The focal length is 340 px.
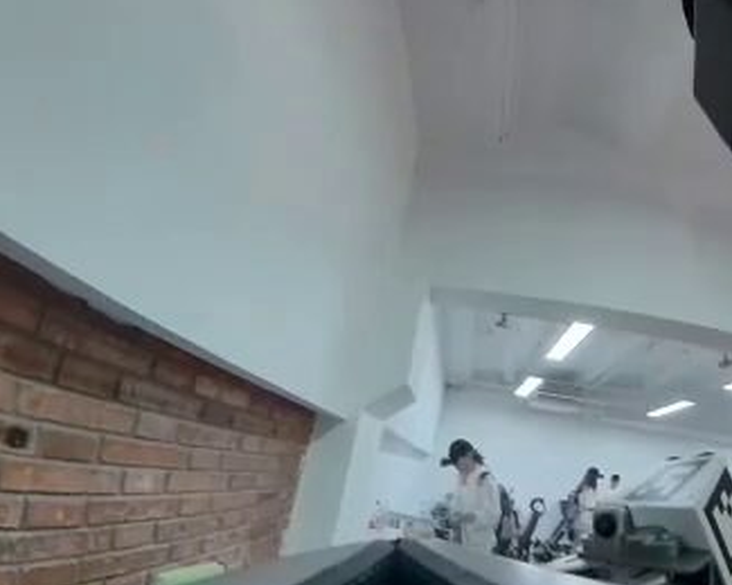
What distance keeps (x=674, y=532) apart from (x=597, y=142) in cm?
242.1

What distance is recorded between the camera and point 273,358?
806 millimetres

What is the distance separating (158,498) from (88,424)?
254 millimetres

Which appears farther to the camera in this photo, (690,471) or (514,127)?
(514,127)

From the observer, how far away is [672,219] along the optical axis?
1.528 meters

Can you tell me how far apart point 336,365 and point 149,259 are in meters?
0.790

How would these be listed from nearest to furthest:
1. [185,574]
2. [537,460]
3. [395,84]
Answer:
[185,574] → [395,84] → [537,460]

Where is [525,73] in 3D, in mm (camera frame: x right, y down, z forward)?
(845, -1268, 1723)

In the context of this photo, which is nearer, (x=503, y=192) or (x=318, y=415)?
(x=318, y=415)

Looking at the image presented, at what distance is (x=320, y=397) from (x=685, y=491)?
102.2 cm

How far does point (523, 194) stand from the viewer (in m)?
1.787

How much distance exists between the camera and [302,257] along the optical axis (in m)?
0.923

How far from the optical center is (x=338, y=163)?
1.081 meters

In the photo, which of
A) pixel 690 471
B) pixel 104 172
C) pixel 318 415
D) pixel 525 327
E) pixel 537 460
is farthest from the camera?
pixel 537 460

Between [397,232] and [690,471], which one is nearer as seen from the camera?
[690,471]

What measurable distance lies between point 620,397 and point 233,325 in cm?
638.9

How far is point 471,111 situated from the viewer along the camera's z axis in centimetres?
186.0

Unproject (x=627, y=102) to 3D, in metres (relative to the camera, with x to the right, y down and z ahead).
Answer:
(1.434, -1.180, 1.613)

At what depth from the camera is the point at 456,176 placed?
195.5 cm

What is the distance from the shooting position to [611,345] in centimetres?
370.4

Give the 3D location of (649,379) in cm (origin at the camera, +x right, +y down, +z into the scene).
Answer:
(439.1, 112.4, 417.2)

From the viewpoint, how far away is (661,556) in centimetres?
10.7

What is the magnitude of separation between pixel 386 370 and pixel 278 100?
1019 millimetres
